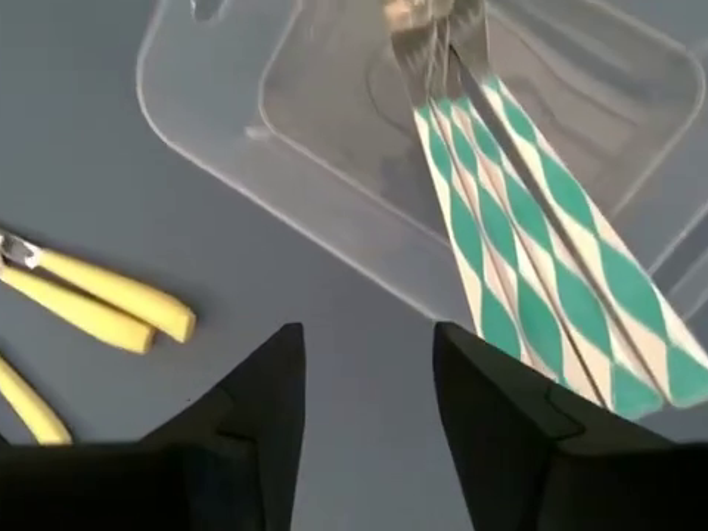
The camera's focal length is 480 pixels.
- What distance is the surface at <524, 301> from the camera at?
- 0.154 m
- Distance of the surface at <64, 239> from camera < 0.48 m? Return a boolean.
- true
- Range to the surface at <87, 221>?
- 0.284 m
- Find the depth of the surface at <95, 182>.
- 0.276 m
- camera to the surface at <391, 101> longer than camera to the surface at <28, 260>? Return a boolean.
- false
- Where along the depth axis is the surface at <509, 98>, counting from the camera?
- 0.167 m
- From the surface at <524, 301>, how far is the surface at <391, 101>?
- 0.119 m
